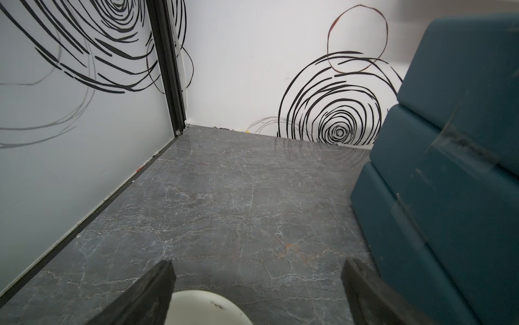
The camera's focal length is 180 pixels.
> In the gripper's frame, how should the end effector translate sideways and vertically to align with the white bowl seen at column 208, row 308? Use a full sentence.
The sideways and vertical offset from the gripper's axis to the white bowl seen at column 208, row 308 is 3.7 cm left and 6.0 cm down.
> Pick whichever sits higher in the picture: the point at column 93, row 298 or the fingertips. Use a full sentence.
In the picture, the fingertips appear higher than the point at column 93, row 298.
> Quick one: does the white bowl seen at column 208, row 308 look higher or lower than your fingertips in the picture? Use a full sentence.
The white bowl seen at column 208, row 308 is lower in the picture.
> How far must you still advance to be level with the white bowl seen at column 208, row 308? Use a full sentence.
Measured along the approach axis, the fingertips are short of the white bowl seen at column 208, row 308 by 1.2 cm.
